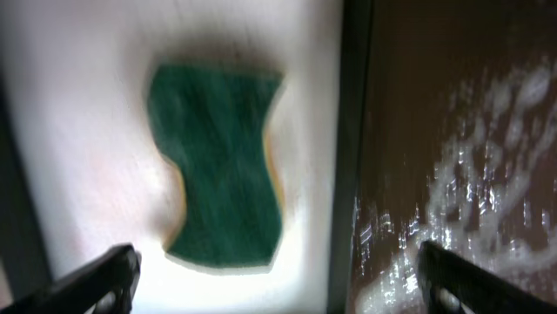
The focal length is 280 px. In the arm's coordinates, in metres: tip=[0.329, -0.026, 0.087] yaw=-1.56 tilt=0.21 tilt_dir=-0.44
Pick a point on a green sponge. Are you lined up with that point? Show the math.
Green sponge: pixel (210, 101)
Going straight down, the gripper lands at: (267, 187)
Error right in the picture ≈ -0.028 m
Error up in the picture ≈ 0.047 m
Picture right, in the arm's axes = (cos(yaw), sin(yaw)) = (cos(-1.56), sin(-1.56)) = (0.011, -1.000)
Picture up, in the arm's axes = (-sin(yaw), cos(yaw)) = (1.000, 0.011)
Move = error right · picture right + error up · picture up = -0.028 · (0.011, -1.000) + 0.047 · (1.000, 0.011) = (0.047, 0.029) m
New position = tip + move = (0.329, -0.026) + (0.047, 0.029) = (0.376, 0.003) m
Distance to move = √(0.047² + 0.029²) = 0.055 m
Lined up (within 0.02 m)? 0.055 ≥ 0.02, so no
